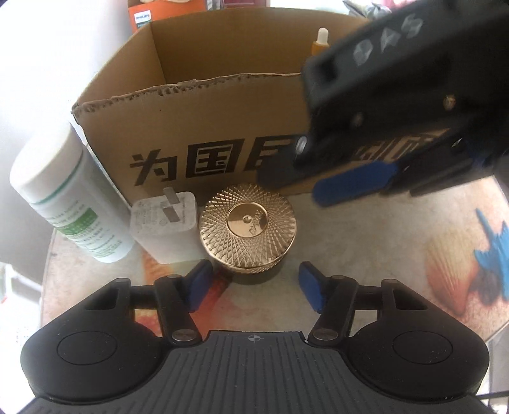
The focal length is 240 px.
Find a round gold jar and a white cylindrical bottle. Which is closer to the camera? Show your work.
Round gold jar: at (247, 228), depth ≈ 13.7 cm
White cylindrical bottle: at (68, 204), depth ≈ 10.4 cm
Compare the depths: 10.4 < 13.7
Answer: white cylindrical bottle
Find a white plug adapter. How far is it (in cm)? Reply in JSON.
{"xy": [165, 226], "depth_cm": 13.4}
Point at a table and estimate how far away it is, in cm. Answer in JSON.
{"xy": [366, 248], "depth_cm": 17.8}
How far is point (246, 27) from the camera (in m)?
0.242
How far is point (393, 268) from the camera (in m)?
0.167
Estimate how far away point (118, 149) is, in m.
0.126
